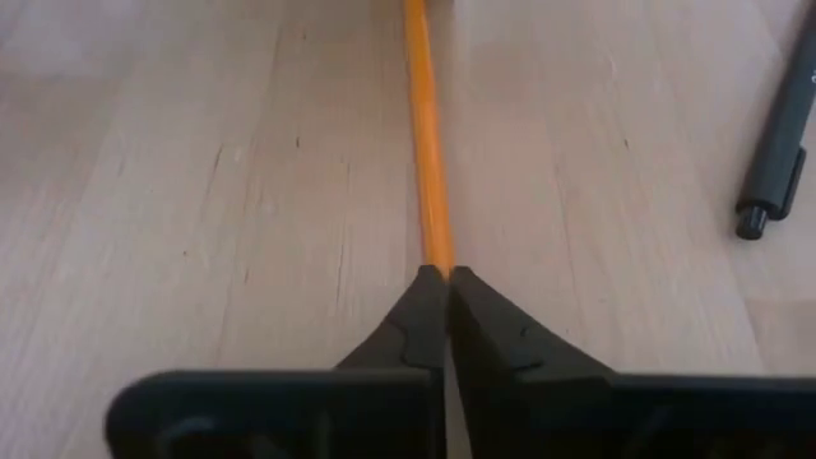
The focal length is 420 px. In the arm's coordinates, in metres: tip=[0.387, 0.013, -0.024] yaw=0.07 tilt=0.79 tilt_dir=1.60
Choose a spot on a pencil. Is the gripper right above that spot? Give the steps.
Pencil: at (429, 166)
Spot straight below the gripper: (448, 300)
Offset right in the picture ≈ -0.004 m
Offset up in the picture ≈ 0.038 m
Picture right, in the arm's axes = (cos(yaw), sin(yaw)) = (cos(0.07), sin(0.07)) = (0.998, 0.070)
Picture up, in the arm's axes = (-sin(yaw), cos(yaw)) = (-0.070, 0.998)
Move = offset right · picture right + offset up · picture up = -0.004 · (0.998, 0.070) + 0.038 · (-0.070, 0.998) = (-0.007, 0.038) m
New position = tip + move = (0.387, 0.013) + (-0.007, 0.038) = (0.380, 0.051) m
Distance to move = √((-0.007)² + 0.038²) = 0.039 m
Lined up (within 0.02 m)? 0.039 ≥ 0.02, so no
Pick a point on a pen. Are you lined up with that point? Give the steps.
Pen: at (778, 140)
Spot straight below the gripper: (448, 300)
Offset right in the picture ≈ 0.103 m
Offset up in the picture ≈ 0.048 m
Picture right, in the arm's axes = (cos(yaw), sin(yaw)) = (cos(0.07), sin(0.07)) = (0.998, 0.070)
Picture up, in the arm's axes = (-sin(yaw), cos(yaw)) = (-0.070, 0.998)
Move = offset right · picture right + offset up · picture up = 0.103 · (0.998, 0.070) + 0.048 · (-0.070, 0.998) = (0.099, 0.055) m
New position = tip + move = (0.387, 0.013) + (0.099, 0.055) = (0.486, 0.068) m
Distance to move = √(0.099² + 0.055²) = 0.113 m
Lined up (within 0.02 m)? 0.113 ≥ 0.02, so no
